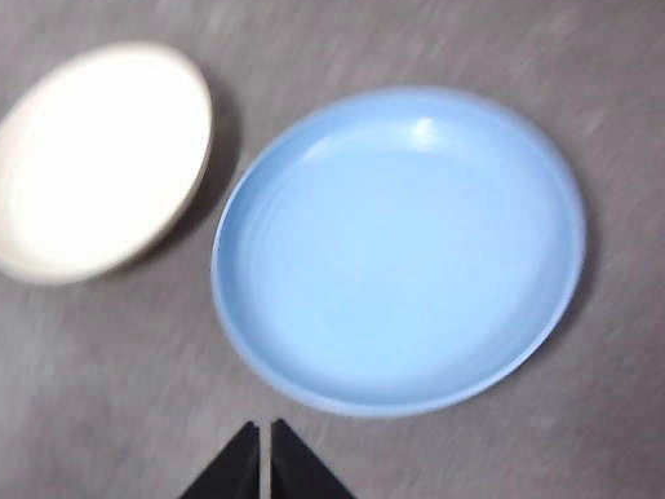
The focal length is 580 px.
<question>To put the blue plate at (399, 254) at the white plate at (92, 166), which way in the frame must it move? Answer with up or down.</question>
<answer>up</answer>
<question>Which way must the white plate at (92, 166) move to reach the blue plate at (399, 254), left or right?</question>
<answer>right</answer>
